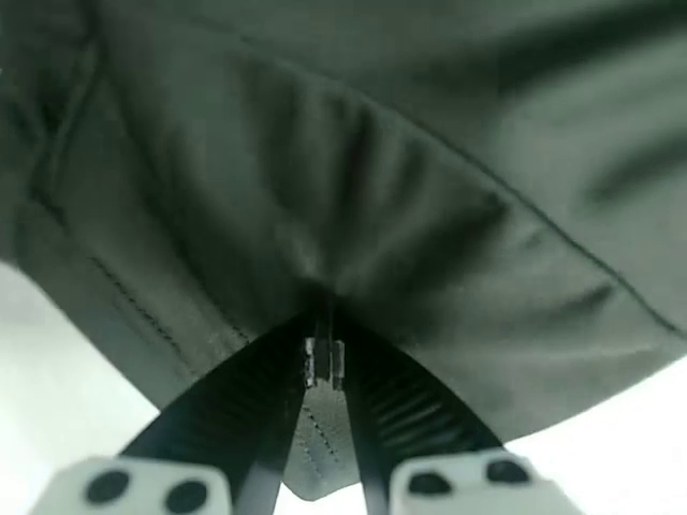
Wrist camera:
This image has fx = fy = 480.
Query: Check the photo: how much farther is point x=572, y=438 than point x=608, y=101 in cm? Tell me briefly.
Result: The extra depth of point x=572, y=438 over point x=608, y=101 is 3.9 cm.
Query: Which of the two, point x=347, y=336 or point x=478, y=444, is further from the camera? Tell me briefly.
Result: Ranking point x=347, y=336 and point x=478, y=444 by depth, the farther comes out as point x=347, y=336.
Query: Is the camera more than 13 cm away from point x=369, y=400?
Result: No.
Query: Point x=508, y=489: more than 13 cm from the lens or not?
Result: No.
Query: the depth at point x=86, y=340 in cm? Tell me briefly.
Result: The z-distance from the camera to point x=86, y=340 is 12.4 cm.
